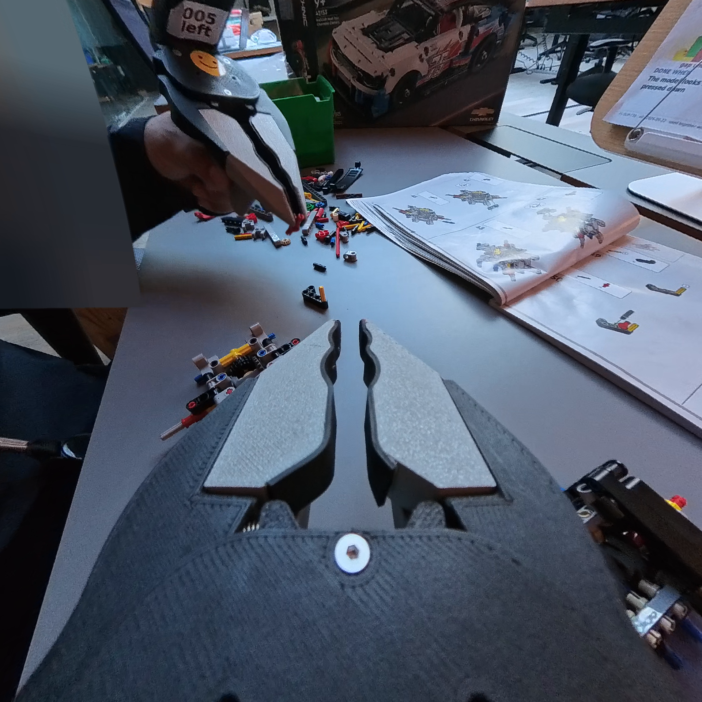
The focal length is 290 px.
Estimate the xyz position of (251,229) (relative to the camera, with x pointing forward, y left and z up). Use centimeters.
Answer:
(40.1, 13.5, 16.5)

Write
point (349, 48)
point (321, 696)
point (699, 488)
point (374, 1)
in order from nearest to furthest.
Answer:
point (321, 696) → point (699, 488) → point (374, 1) → point (349, 48)

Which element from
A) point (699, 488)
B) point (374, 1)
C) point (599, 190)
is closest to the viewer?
point (699, 488)

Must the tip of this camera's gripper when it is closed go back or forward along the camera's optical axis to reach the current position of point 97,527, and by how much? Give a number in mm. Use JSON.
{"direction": "forward", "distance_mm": 19}

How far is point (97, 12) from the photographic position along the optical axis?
4.050 meters

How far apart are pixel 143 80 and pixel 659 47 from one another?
6.950 m

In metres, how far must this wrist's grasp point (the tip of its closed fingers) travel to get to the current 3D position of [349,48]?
0.740

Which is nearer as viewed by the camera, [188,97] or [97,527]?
[97,527]

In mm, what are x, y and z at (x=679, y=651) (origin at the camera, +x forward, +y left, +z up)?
(120, -134, -123)

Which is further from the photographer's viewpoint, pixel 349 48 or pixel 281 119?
pixel 349 48

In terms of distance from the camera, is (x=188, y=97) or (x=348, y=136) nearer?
(x=188, y=97)

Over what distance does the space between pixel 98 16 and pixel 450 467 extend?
7068 millimetres

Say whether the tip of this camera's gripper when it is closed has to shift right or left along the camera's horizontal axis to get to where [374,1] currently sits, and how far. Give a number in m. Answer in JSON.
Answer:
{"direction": "right", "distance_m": 0.044}

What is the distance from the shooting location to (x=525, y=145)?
52.7 cm

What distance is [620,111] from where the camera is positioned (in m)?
0.323

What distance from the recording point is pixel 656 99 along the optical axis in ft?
0.985

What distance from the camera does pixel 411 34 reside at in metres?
0.558

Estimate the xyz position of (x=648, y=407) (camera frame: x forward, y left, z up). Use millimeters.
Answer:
(191, -193, -36)

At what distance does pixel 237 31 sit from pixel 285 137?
3939 mm

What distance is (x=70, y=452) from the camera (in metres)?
0.222

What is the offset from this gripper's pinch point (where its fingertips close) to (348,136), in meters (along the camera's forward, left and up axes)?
(0.509, 0.004, 0.468)

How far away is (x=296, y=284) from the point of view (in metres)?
0.312

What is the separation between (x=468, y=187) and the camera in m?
0.422

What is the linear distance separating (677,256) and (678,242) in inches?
1.65

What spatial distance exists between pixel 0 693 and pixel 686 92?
2.403 feet

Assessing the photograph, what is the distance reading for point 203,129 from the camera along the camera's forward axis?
0.212 metres

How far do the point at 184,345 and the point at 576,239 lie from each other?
377mm
